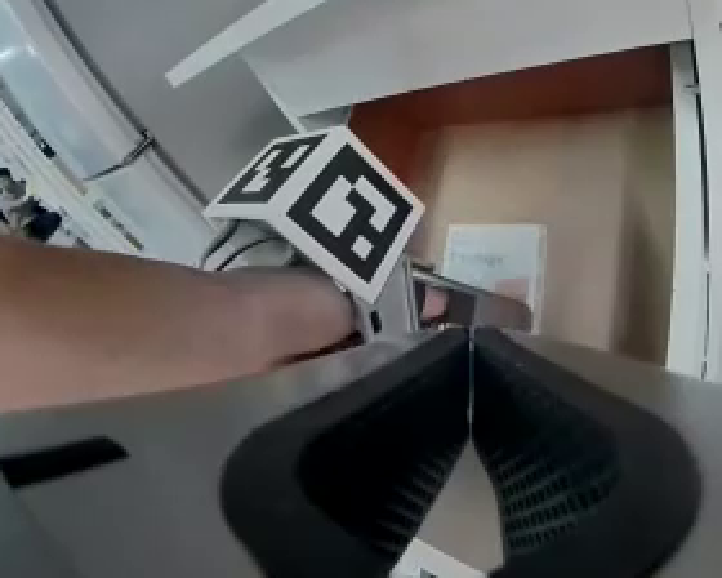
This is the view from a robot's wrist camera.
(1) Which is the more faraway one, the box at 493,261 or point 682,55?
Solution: the box at 493,261
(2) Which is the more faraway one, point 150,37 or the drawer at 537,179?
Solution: point 150,37
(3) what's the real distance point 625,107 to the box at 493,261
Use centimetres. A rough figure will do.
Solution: 17 cm
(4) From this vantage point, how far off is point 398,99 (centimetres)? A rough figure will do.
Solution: 36 cm
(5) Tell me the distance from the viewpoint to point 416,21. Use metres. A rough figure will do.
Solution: 0.17 m
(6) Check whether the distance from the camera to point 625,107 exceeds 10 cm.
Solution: yes
